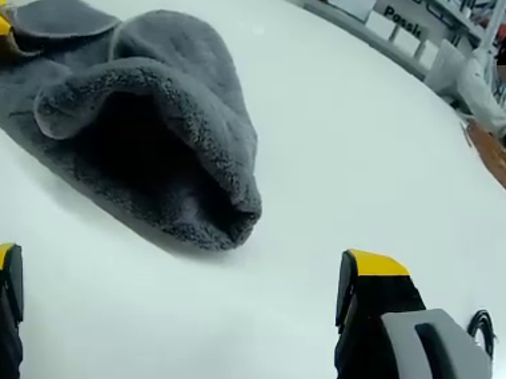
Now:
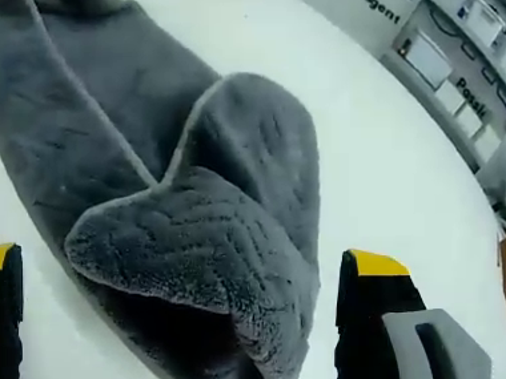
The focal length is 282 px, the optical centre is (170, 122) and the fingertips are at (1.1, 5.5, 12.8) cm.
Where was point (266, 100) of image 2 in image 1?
[173, 23]
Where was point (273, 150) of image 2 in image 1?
[186, 55]
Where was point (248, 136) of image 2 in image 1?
[162, 46]
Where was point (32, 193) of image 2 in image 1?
[5, 110]
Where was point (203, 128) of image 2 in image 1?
[124, 43]
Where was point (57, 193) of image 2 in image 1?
[26, 103]
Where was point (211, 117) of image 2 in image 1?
[129, 36]
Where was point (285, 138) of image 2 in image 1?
[194, 44]
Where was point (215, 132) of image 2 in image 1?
[134, 44]
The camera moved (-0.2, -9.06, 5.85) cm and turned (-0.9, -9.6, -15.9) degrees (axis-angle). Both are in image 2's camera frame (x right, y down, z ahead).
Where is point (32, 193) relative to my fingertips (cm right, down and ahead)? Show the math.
Match in image 1: (5, 110)
Lens distortion: too large to triangulate
Depth ≈ 16.4 cm
Right of the camera ≈ -9.0 cm
Down from the camera ≈ 4.7 cm
From the fingertips = (right, down, depth) - fingertips = (-9.0, 4.7, 16.4) - (1.1, 5.5, 12.8) = (-10.1, -0.8, 3.6) cm
Between the fingers? no
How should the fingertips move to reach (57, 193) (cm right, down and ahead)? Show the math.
Match in image 1: (26, 103)
Lens distortion: too large to triangulate
Depth ≈ 16.9 cm
Right of the camera ≈ -7.3 cm
Down from the camera ≈ 4.6 cm
From the fingertips = (right, down, depth) - fingertips = (-7.3, 4.6, 16.9) - (1.1, 5.5, 12.8) = (-8.4, -0.9, 4.1) cm
Between the fingers? no
